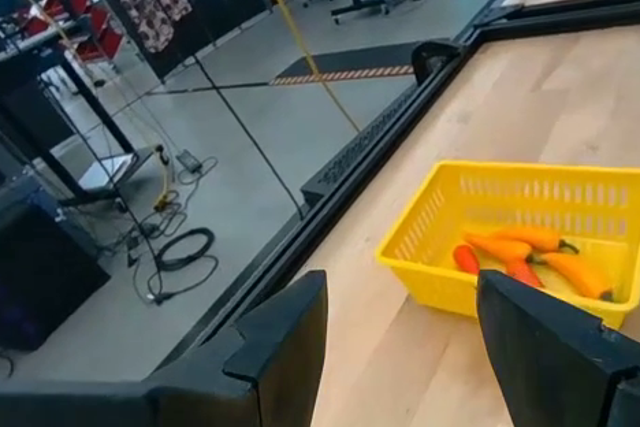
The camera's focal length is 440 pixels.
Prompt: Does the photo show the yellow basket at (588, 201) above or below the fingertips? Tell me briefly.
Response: In the photo, the yellow basket at (588, 201) is above the fingertips.

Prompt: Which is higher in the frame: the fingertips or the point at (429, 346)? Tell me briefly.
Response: The fingertips are higher in the frame.

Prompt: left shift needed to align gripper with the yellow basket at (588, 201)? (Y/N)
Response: N

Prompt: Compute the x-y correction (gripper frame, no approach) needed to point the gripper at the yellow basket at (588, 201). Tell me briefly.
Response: Go 142 mm right and 35 mm down.

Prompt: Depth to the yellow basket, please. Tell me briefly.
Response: Roughly 299 mm from the viewpoint.

